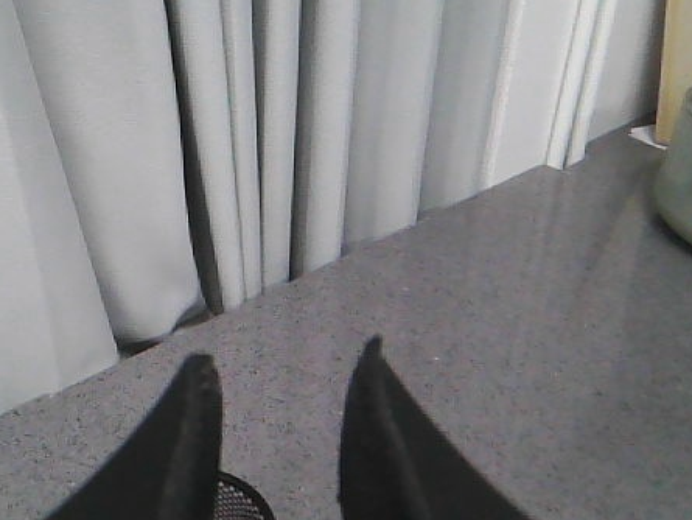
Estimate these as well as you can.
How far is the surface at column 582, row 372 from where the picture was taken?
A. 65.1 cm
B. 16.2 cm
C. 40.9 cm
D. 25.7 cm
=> A.
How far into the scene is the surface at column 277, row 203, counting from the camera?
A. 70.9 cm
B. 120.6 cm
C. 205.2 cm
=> A.
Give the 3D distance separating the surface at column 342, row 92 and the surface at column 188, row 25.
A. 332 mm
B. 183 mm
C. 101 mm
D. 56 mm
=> B.
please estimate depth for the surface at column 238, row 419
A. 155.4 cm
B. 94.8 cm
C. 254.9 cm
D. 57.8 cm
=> D.
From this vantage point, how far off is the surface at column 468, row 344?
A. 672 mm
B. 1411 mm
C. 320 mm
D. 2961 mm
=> A.
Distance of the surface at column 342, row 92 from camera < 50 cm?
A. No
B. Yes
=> A.
